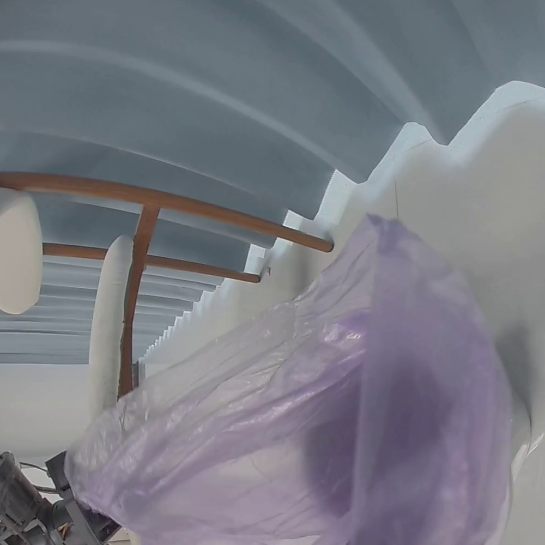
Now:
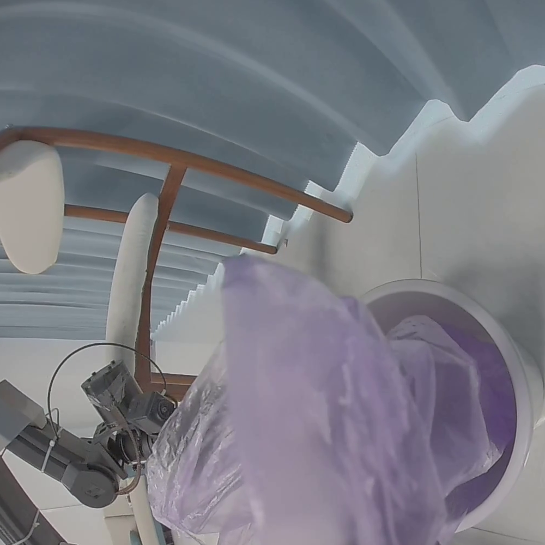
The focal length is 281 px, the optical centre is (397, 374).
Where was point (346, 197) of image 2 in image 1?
[327, 225]
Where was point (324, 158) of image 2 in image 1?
[302, 187]
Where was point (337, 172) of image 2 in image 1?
[316, 200]
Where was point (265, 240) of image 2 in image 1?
[247, 269]
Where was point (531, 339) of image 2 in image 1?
[516, 373]
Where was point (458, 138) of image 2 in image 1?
[437, 162]
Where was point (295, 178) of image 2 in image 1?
[273, 209]
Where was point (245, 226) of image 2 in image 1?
[227, 256]
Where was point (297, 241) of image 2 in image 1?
[279, 269]
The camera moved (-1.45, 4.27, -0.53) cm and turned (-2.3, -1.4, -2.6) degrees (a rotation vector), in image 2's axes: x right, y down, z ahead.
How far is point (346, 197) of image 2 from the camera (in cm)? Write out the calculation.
Same point in image 1: (327, 225)
Lens distortion: too large to triangulate
Depth ≈ 62.8 cm
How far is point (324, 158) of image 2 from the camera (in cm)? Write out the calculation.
Same point in image 1: (302, 187)
Lens distortion: too large to triangulate
Depth ≈ 53.8 cm
